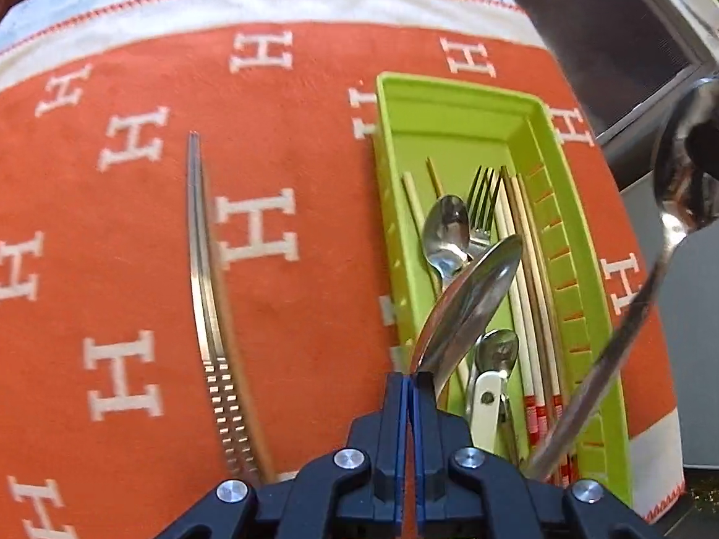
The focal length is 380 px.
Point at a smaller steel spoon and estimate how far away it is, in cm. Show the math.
Location: (449, 234)
Opposite edges: (421, 242), (469, 242)
Size in the image = 469 - 421 = 48 px
Real size ≈ 2.7 cm
Depth = focal length · real size / size in the image = 380 · 2.7 / 48 = 21.4 cm
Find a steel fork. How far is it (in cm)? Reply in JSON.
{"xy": [483, 199], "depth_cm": 24.4}
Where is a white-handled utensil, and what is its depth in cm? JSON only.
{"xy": [493, 410], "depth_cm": 17.2}
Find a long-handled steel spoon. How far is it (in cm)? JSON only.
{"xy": [697, 162], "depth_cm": 11.1}
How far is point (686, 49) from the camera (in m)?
0.403
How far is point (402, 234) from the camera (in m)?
0.173
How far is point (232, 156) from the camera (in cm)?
20.7
